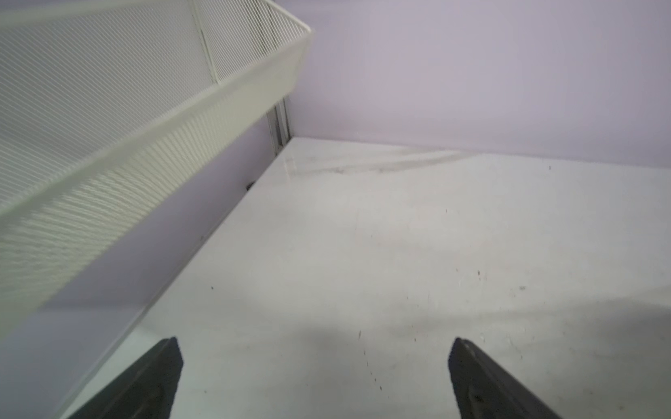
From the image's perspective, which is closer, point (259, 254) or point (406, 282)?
point (406, 282)

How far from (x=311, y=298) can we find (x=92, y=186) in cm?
19.4

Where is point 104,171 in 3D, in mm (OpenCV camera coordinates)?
(-98, -15, 108)

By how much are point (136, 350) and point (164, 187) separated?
0.162 meters

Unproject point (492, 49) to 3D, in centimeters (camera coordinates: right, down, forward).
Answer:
(20.8, -20.0, 37.3)

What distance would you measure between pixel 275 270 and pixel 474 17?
1.272ft

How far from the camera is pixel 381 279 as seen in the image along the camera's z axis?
27.3 centimetres

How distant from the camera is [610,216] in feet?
1.028

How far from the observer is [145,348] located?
9.15 inches

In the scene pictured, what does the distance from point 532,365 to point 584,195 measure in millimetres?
230

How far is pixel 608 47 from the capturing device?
34.1 centimetres

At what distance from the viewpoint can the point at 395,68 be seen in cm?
41.9

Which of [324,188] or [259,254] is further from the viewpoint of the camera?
[324,188]

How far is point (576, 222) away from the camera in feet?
1.020

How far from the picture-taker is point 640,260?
27.1cm

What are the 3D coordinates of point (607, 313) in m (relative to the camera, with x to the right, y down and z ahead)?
(0.219, 0.078, 0.238)

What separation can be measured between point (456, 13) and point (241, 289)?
16.35 inches

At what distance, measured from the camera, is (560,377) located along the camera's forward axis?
20.6cm

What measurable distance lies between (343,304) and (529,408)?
7.63 inches

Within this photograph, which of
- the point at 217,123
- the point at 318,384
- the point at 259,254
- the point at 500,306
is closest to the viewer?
the point at 217,123

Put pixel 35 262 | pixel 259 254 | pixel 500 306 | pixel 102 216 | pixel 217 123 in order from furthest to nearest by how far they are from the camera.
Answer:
1. pixel 259 254
2. pixel 500 306
3. pixel 217 123
4. pixel 102 216
5. pixel 35 262

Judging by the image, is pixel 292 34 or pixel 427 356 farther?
pixel 292 34

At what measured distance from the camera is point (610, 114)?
37.7cm
